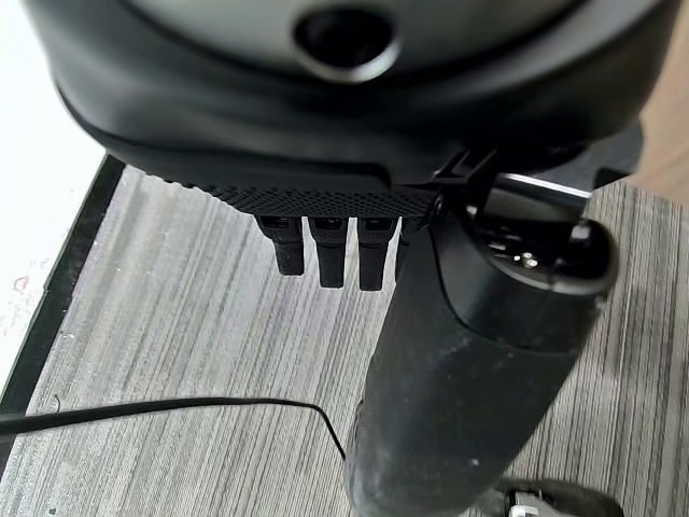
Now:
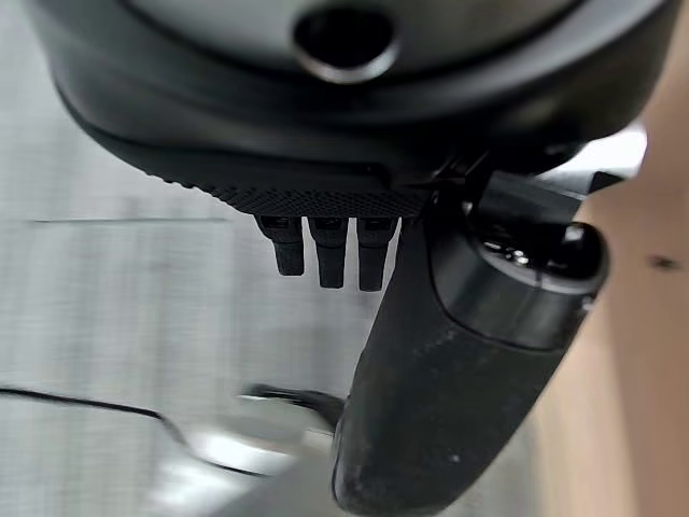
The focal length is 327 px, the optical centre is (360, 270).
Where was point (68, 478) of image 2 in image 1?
[229, 482]
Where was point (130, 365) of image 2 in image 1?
[280, 377]
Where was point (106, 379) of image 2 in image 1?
[260, 389]
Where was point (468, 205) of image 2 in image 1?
on the gripper
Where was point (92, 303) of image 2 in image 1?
[247, 317]
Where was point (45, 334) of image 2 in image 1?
[211, 345]
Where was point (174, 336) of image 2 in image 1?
[317, 350]
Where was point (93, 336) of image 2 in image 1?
[248, 348]
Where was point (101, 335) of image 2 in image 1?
[255, 347]
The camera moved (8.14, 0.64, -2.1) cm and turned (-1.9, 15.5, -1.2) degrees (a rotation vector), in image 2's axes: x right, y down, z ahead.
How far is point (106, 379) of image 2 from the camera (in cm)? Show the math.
Same point in image 1: (260, 389)
Lens distortion: small
With the camera's turn undone = (260, 389) rotated by (1.9, -15.5, 1.2) degrees = (151, 388)
Shift in x = 151 - 106 = 45 px
Pixels from centre = 151 - 360 = -209 px
Depth = (focal length * move right - pixels from centre * move ahead) / shift = (327 * 8.14 - (-209) * (-2.1)) / 45 = (2661.78 - 438.9) / 45 = 2222.88 / 45 = 49.4 cm
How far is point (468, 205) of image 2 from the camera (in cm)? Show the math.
Same point in image 1: it moves with the camera, so can't triangulate
Depth: about 5.7 cm
